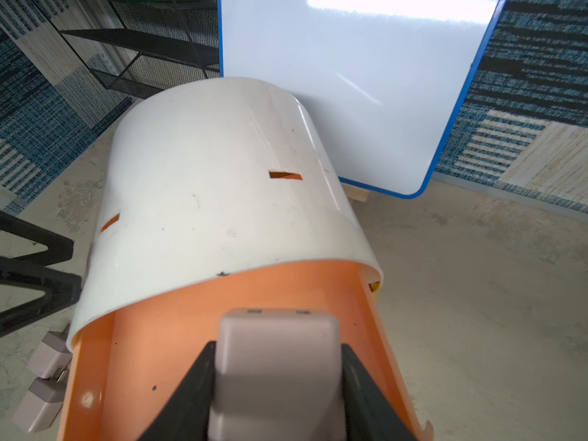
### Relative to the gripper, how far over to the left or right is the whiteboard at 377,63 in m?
0.105m to the right.

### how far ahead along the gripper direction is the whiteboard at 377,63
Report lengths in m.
0.252m.

